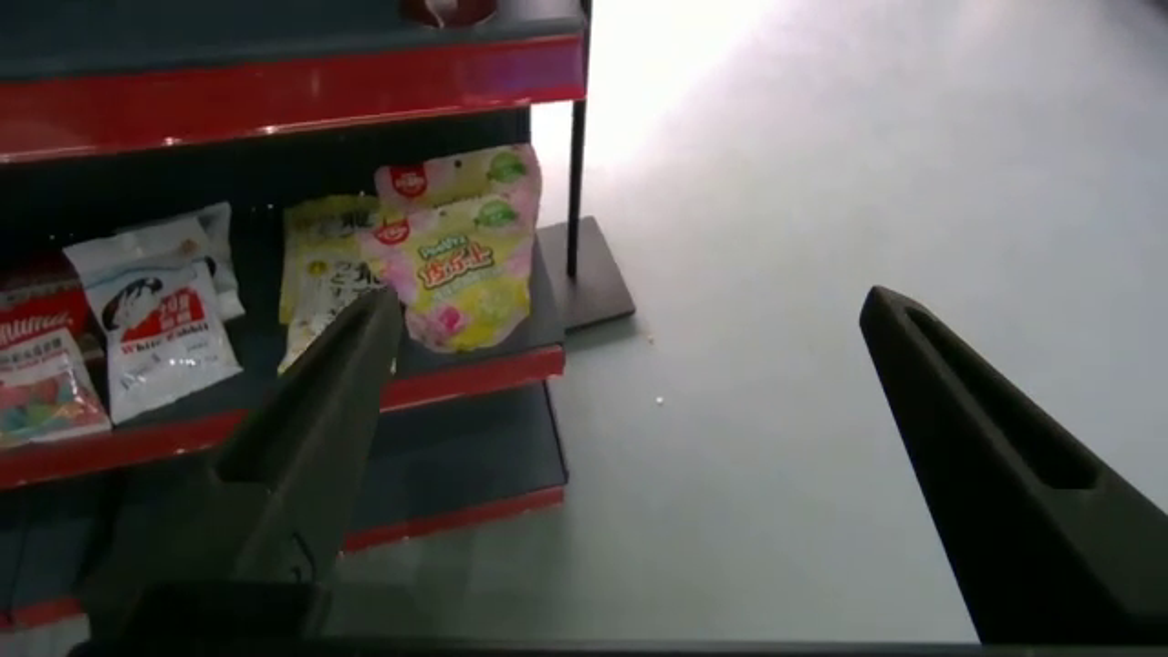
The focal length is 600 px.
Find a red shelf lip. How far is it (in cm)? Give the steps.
Pixel: (99, 115)
Endpoints: (287, 60), (293, 131)
Size in pixels = sqrt((293 - 287)^2 + (131 - 60)^2) = 71 px
True size: about 4.1 cm
Depth = focal length * true size / size in pixels = 600 * 4.1 / 71 = 34.6 cm
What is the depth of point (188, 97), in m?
0.351
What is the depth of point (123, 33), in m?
0.355
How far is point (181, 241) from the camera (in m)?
0.729
